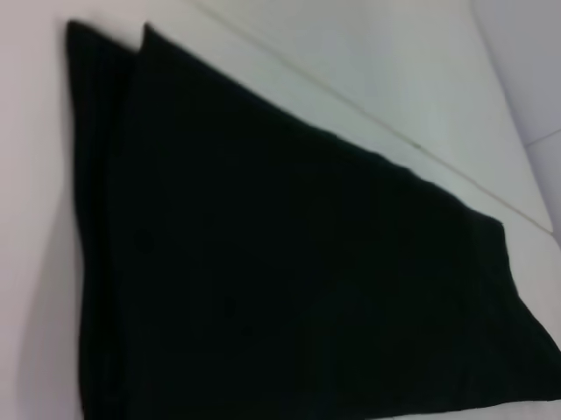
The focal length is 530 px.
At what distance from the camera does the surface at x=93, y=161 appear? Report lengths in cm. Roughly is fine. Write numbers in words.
twenty-four centimetres
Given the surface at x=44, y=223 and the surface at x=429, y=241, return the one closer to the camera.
the surface at x=44, y=223
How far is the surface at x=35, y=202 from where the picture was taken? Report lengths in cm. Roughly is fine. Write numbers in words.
twenty-two centimetres
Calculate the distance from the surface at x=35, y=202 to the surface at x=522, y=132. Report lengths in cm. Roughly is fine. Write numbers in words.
ninety-eight centimetres
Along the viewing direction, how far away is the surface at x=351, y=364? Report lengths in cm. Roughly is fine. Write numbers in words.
thirty-two centimetres
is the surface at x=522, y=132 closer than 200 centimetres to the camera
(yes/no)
yes
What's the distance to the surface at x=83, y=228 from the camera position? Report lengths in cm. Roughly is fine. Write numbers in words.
twenty-two centimetres
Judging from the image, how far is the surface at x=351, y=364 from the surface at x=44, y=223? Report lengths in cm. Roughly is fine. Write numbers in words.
nineteen centimetres
